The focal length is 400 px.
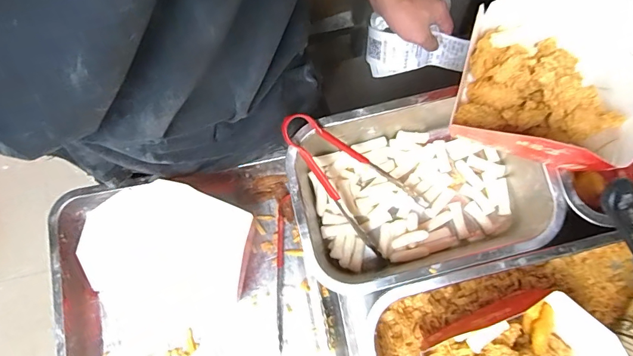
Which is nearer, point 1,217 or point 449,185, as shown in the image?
point 449,185

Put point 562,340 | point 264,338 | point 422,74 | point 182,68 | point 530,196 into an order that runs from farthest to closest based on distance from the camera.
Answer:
point 422,74, point 264,338, point 530,196, point 562,340, point 182,68

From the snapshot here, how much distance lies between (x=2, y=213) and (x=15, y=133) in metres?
1.336

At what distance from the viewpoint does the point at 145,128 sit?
361 millimetres

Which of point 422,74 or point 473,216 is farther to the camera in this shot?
point 422,74

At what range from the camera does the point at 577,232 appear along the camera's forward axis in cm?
46.0

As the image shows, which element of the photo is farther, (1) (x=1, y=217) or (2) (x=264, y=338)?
(1) (x=1, y=217)

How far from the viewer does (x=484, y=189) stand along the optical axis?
0.549m

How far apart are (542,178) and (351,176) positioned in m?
0.247

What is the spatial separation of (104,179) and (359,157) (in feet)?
1.071

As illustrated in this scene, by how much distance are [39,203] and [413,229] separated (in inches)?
55.88

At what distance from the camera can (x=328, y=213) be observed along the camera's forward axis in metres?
0.546

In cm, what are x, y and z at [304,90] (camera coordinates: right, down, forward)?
(-1.3, -11.4, 52.7)

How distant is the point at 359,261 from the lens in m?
0.530

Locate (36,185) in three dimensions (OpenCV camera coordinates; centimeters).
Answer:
(-95.5, 2.8, 147.1)

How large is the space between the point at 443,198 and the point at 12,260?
138.4 centimetres

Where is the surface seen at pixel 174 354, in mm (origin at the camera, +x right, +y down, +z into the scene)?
(-202, 256, 596)

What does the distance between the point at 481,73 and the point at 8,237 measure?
4.929ft

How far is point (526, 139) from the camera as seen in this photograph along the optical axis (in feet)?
1.181

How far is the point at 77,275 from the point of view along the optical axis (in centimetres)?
60.5

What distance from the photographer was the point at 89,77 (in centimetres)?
26.1

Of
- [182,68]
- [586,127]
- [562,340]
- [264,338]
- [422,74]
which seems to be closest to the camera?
[182,68]

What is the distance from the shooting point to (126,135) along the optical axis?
0.374m
